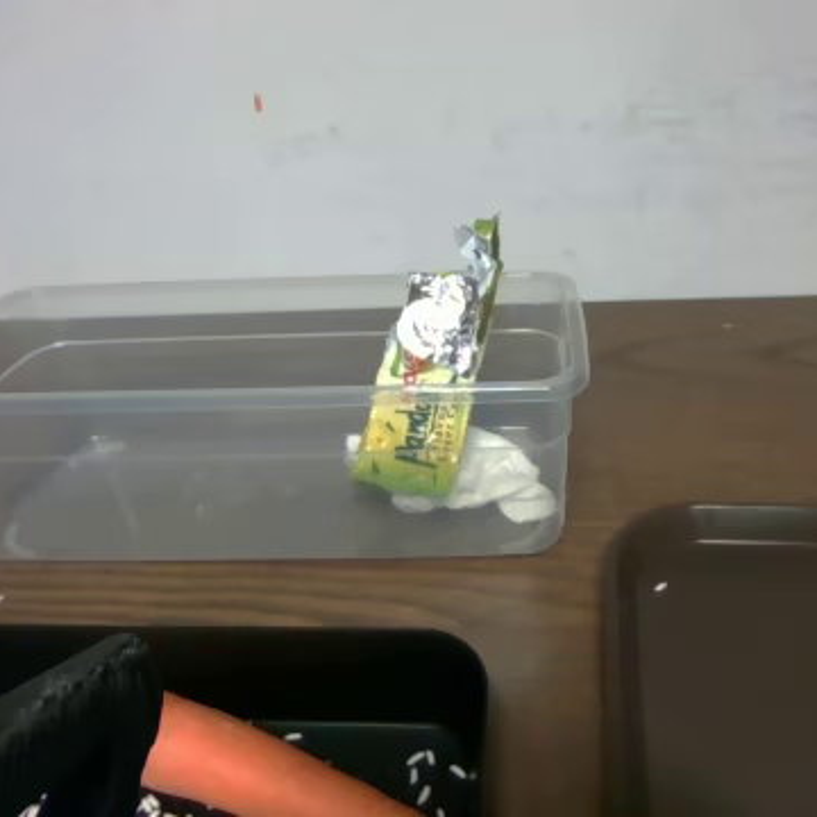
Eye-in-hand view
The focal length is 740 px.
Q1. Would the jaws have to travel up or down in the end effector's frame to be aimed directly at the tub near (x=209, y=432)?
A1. down

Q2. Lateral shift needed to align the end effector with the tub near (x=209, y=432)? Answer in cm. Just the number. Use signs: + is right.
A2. -12.5

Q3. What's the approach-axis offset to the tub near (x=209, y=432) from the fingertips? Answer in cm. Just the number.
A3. 20.2

